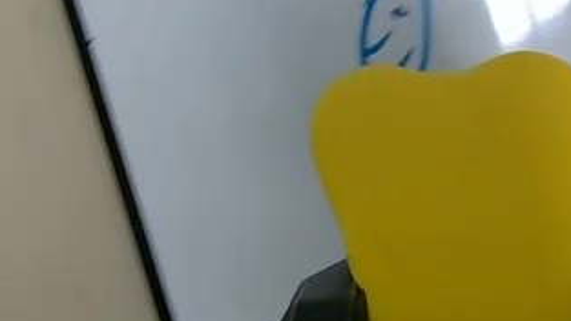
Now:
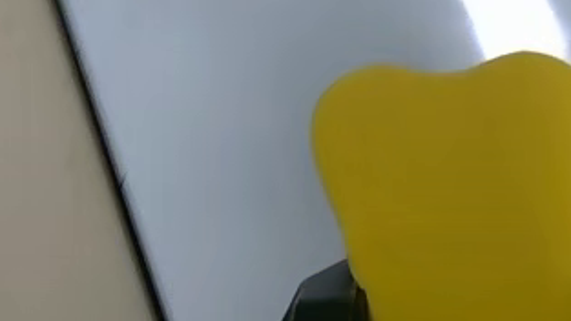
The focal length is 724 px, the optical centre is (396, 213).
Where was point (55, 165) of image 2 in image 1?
[17, 22]
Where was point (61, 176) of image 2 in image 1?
[23, 35]
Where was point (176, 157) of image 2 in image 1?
[149, 20]
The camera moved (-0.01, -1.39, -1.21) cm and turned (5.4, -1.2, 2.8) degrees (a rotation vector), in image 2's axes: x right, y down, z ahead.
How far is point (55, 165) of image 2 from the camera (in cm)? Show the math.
In image 1: (17, 22)
Lens distortion: small
With the camera's turn undone = (17, 22) rotated by (-5.4, 1.2, -2.8) degrees = (36, 113)
Disparity in y = 113 - 165 = -52 px
Pixels from centre = 113 - 213 = -100 px
Depth = (focal length * move down - pixels from centre * move ahead) / disparity = (724 * (-1.39) - (-100) * (-1.21)) / (-52) = (-1006.36 - 121) / (-52) = -1127.36 / (-52) = 21.7 cm
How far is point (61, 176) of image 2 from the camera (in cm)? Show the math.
In image 1: (23, 35)
Lens distortion: small
With the camera's turn undone = (23, 35) rotated by (-5.4, 1.2, -2.8) degrees = (42, 125)
Disparity in y = 125 - 176 = -51 px
Pixels from centre = 125 - 213 = -88 px
Depth = (focal length * move down - pixels from centre * move ahead) / disparity = (724 * (-1.39) - (-88) * (-1.21)) / (-51) = (-1006.36 - 106.48) / (-51) = -1112.84 / (-51) = 21.8 cm
